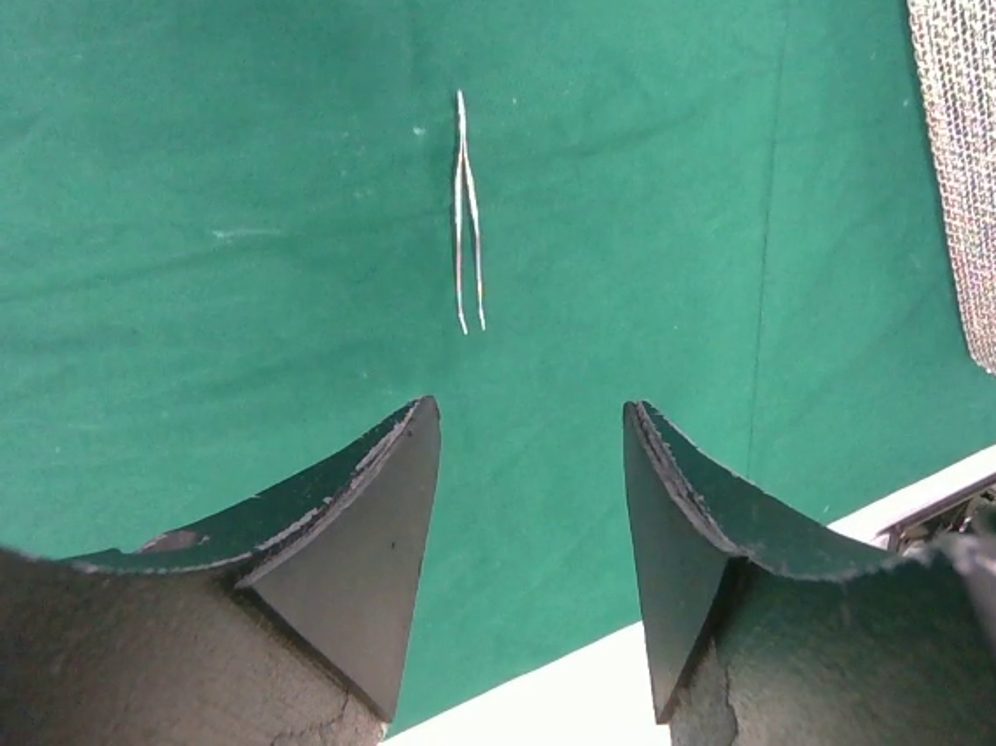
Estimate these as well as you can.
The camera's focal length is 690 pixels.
Along the approach direction, how far must the gripper still advance to reach the tweezers at 464,177 in cm? Number only.
=> 14.1
left or right of the gripper, the tweezers at 464,177?
=> left
